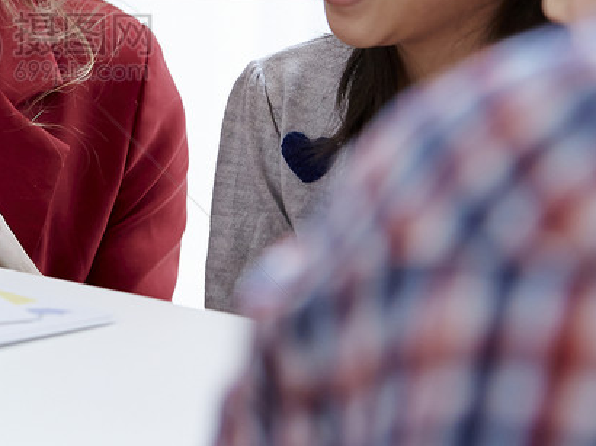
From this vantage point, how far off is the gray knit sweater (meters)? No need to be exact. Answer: 1.2 m
